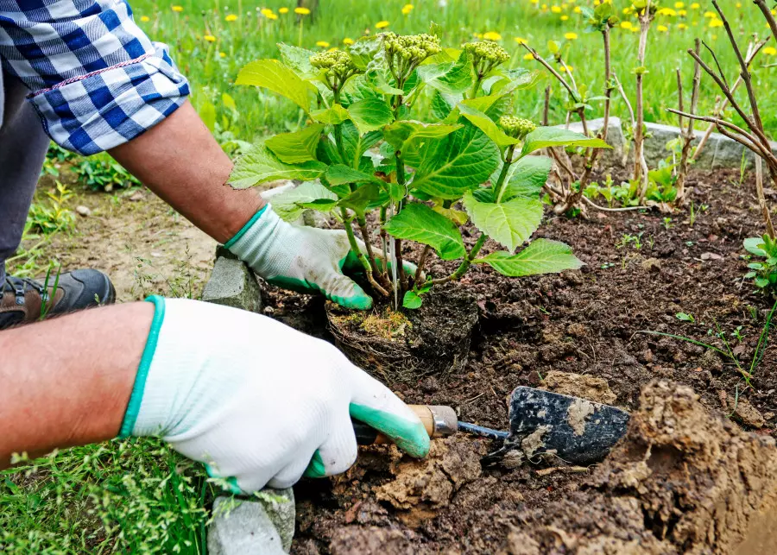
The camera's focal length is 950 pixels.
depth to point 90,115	791 mm
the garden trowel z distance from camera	703 mm
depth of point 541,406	703 mm
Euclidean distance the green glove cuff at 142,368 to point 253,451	91 mm
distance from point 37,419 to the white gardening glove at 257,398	138 mm
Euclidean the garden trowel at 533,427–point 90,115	441 mm
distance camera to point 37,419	598 mm
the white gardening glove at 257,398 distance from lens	630 mm
